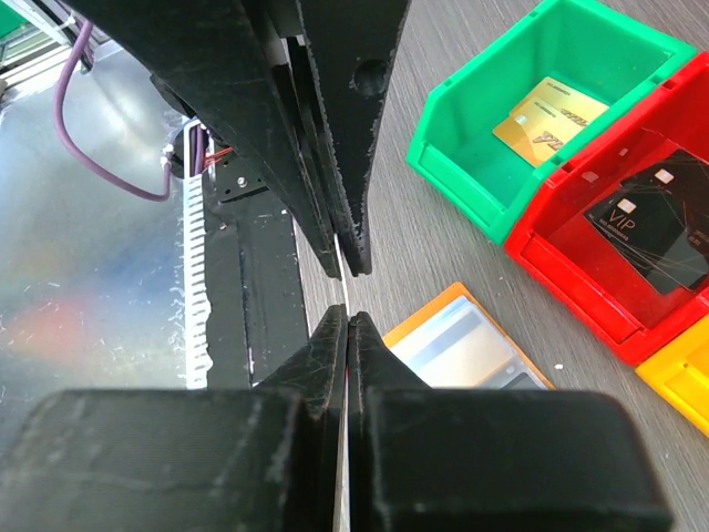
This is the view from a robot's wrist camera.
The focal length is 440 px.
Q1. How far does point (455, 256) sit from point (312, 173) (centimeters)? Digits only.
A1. 28

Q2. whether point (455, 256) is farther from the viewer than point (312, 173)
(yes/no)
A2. Yes

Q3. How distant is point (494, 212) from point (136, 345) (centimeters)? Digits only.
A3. 37

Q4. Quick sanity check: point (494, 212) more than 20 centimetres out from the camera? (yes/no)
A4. Yes

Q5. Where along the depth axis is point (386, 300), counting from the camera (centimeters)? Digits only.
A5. 38

